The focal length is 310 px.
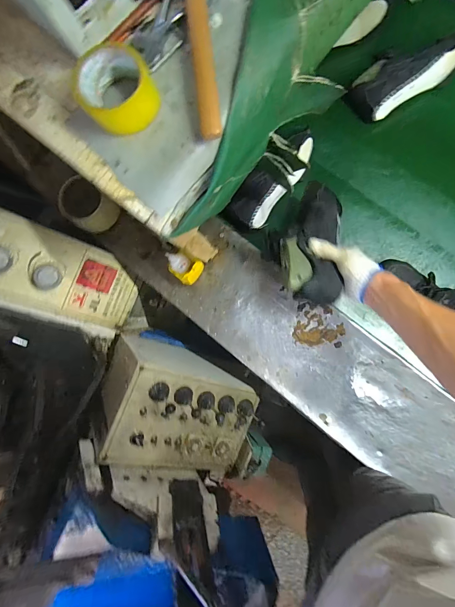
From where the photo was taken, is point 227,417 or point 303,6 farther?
point 227,417

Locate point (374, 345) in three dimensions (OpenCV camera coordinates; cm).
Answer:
(31.8, 8.9, 67.6)

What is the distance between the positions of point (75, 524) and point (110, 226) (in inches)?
23.93

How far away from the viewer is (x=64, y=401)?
2.502 feet

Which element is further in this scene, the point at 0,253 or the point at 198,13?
the point at 0,253

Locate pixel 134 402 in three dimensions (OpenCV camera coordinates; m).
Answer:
(-0.192, 0.204, 0.667)

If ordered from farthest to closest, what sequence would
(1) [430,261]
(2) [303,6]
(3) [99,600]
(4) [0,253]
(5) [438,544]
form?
(1) [430,261], (4) [0,253], (3) [99,600], (5) [438,544], (2) [303,6]

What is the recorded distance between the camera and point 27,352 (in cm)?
69.4

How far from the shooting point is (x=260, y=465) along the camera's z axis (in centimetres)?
82.8

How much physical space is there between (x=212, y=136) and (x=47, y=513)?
81.4 cm

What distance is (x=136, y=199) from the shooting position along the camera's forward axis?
40.9 centimetres

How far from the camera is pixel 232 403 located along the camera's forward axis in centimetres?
76.2

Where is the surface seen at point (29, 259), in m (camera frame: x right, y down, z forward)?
(-0.452, -0.103, 0.721)

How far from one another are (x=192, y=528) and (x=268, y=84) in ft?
2.414

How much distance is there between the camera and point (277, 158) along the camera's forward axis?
1.758 ft

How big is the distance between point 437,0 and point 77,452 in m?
1.319

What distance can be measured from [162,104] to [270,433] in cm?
120.8

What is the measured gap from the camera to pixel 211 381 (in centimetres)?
74.1

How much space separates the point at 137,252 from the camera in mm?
738

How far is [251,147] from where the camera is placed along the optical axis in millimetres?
460

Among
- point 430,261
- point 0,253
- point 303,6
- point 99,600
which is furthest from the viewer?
point 430,261

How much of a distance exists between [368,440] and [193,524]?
393 millimetres

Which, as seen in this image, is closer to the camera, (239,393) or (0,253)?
(0,253)
